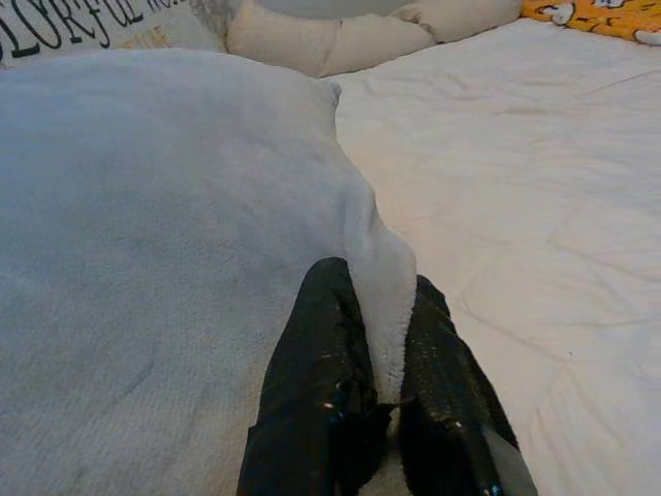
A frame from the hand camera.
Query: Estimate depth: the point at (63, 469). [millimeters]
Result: 66 mm.
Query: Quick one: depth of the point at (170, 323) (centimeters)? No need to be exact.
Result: 9 cm.
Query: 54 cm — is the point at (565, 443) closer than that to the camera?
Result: Yes.
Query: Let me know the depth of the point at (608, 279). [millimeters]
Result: 316 mm.
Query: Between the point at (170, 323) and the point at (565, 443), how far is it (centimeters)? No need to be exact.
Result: 23 cm.
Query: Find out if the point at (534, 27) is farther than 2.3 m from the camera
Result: No.
